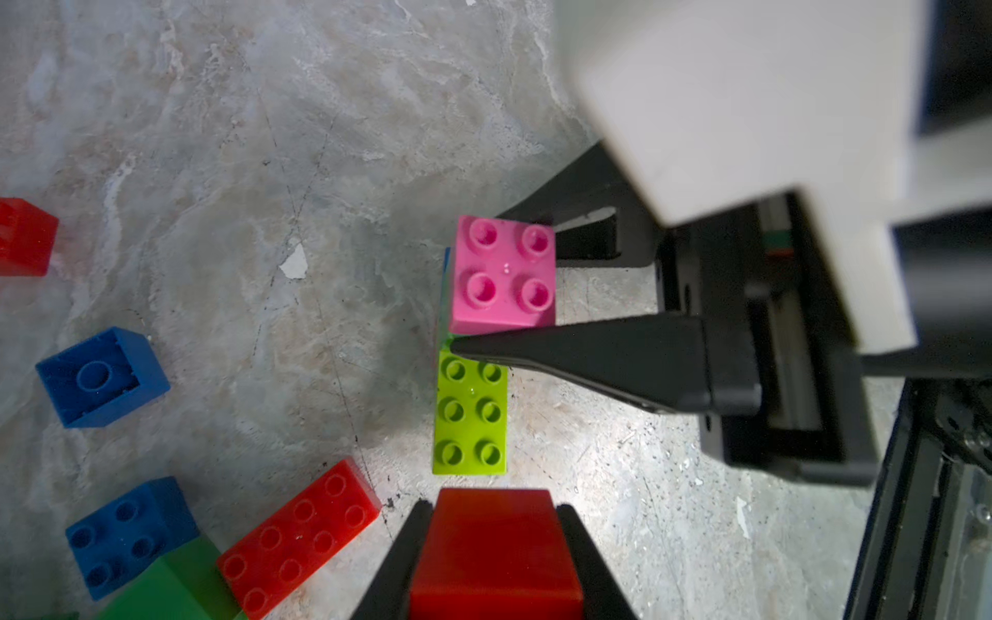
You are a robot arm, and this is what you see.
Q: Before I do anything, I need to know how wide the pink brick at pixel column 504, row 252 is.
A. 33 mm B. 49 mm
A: A
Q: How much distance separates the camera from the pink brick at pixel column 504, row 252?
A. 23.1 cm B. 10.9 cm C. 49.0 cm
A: B
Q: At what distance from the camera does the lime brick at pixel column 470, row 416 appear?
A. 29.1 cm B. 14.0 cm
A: B
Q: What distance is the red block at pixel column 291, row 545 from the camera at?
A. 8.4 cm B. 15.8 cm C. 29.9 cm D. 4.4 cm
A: B
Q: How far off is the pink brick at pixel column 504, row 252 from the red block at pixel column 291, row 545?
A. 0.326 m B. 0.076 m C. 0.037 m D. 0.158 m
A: D
